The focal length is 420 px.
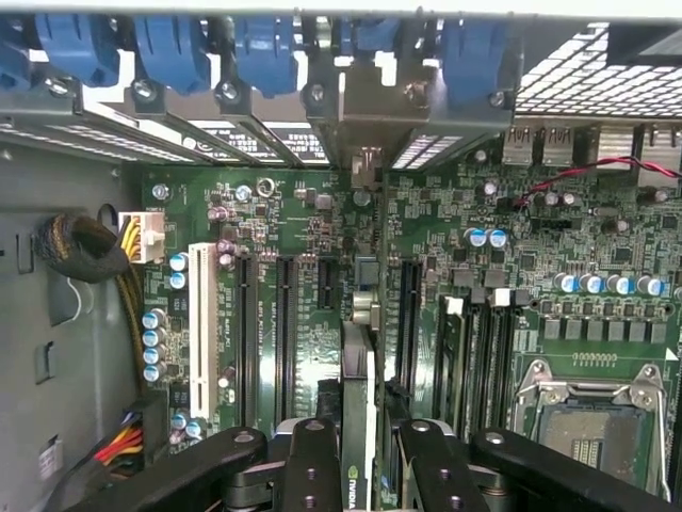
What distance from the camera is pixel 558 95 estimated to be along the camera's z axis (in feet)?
0.46

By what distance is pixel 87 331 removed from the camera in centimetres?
18.4

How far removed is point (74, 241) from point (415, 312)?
5.89 inches

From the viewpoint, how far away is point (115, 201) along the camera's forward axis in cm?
20.0

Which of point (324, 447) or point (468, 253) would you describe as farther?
point (468, 253)

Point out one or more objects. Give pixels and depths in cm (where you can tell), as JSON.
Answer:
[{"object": "processor socket", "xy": [581, 417], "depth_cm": 21.2}, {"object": "gpu", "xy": [359, 428]}, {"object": "motherboard", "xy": [533, 268], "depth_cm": 20.7}, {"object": "bundled cables", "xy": [80, 251]}]

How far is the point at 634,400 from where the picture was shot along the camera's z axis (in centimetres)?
20.9

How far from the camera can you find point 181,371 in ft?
0.71

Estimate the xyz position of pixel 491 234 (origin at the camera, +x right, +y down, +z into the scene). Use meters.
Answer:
(0.071, -0.013, 0.197)

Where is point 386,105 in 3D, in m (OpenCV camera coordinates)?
(0.011, -0.036, 0.097)

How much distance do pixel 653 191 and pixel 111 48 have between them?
0.22 metres

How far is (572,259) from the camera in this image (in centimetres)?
20.6

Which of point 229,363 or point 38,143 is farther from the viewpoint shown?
point 229,363

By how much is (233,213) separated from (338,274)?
0.06 metres

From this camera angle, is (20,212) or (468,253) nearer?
(20,212)

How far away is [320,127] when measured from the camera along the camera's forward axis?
0.368 ft

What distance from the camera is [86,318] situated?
0.600ft

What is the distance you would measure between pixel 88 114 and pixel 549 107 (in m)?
0.15
